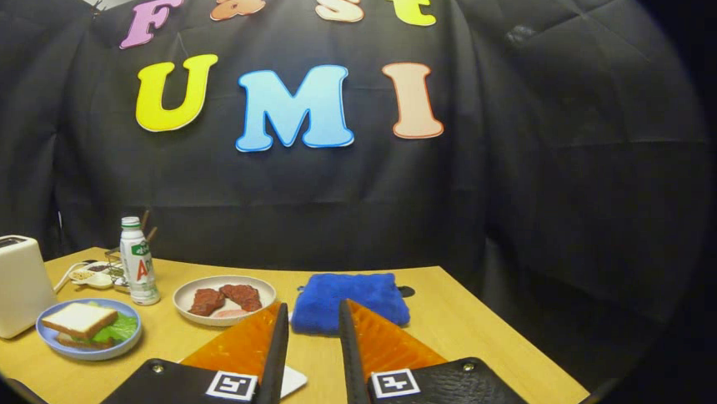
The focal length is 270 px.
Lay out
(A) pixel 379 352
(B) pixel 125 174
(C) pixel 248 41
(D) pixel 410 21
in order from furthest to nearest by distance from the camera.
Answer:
(D) pixel 410 21 → (C) pixel 248 41 → (B) pixel 125 174 → (A) pixel 379 352

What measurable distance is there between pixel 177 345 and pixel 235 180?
1.782 feet

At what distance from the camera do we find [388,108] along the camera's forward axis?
0.765 m

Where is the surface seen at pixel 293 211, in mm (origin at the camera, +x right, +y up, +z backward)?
(-182, -32, -737)

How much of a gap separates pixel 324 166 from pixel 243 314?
0.494 m

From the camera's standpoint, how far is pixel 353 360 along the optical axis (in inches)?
3.37

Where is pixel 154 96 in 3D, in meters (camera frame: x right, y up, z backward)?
(-0.664, 0.405, -0.633)

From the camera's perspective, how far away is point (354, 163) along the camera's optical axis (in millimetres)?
757

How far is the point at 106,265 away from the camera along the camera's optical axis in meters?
0.468

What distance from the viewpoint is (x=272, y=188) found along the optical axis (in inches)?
28.51

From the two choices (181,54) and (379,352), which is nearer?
(379,352)

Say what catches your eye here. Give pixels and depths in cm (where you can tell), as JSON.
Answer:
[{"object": "fluffy blue folded cloth", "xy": [358, 294], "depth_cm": 42.8}, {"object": "white square bread slice", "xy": [79, 318]}, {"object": "leafy greens", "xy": [116, 330], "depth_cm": 22.7}, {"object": "bare wooden tabletop", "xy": [479, 350], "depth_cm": 31.7}, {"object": "smooth white boxy plastic toaster", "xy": [4, 284]}]

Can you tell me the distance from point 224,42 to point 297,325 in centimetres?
96.6

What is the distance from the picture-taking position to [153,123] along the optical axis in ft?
2.104

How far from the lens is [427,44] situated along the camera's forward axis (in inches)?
30.67

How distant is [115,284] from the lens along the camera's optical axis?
379 mm

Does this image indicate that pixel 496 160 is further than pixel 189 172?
Yes

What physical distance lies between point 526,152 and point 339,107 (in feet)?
1.957
